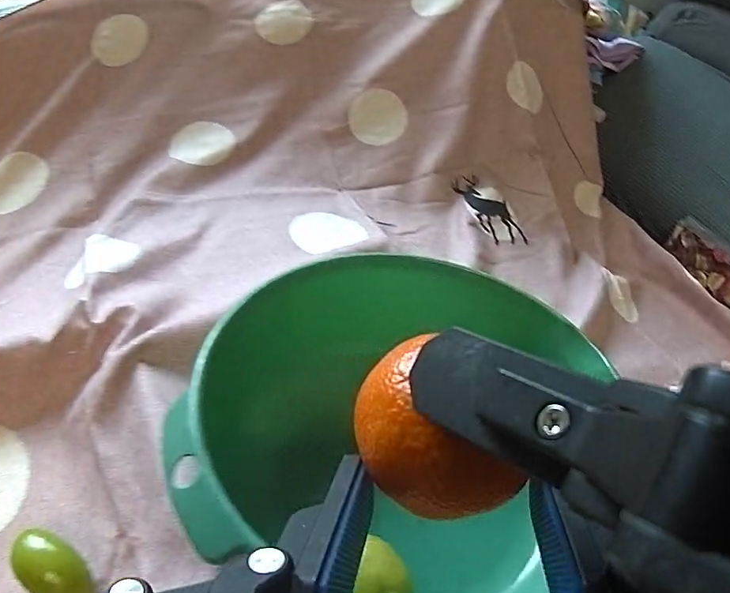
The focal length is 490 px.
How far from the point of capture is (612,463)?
0.178 ft

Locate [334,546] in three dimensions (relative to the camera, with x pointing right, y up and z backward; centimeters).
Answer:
(-0.7, -4.7, -8.3)

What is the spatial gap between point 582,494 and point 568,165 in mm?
616

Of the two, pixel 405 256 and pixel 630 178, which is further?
pixel 630 178

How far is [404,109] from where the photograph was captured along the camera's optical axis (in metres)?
0.539

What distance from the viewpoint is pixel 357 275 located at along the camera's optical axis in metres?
0.274

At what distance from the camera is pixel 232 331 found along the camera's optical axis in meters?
0.217

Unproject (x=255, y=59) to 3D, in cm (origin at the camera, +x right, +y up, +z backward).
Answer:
(-13.8, 27.8, -51.5)

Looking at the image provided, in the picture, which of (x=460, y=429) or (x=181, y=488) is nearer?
(x=460, y=429)

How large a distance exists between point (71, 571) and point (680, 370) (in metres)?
0.511

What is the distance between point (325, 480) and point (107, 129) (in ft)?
1.364

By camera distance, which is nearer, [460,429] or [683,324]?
[460,429]

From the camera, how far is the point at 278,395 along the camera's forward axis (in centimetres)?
25.7

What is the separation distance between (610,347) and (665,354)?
8.0cm

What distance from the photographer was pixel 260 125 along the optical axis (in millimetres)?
505

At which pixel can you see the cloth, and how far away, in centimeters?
(127, 398), 23.0 centimeters

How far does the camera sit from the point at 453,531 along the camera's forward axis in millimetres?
226

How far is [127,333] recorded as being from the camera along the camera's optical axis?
10.13 inches
